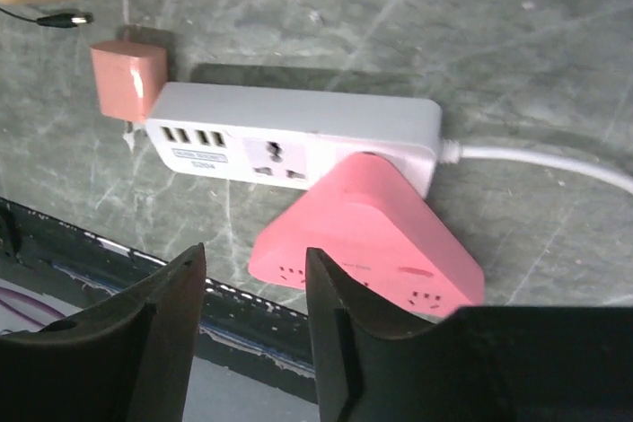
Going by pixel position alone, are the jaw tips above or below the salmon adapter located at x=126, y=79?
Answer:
below
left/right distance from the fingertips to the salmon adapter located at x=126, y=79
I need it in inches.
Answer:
left by 3
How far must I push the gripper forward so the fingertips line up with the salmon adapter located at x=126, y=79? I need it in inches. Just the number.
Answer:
5
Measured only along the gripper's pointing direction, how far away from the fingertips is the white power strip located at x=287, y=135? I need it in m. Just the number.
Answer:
0.07
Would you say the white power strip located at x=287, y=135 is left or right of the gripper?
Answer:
right
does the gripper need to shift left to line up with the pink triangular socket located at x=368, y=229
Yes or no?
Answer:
no
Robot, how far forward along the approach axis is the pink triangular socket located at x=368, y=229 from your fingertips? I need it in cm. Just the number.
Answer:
3
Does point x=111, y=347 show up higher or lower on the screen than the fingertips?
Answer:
lower
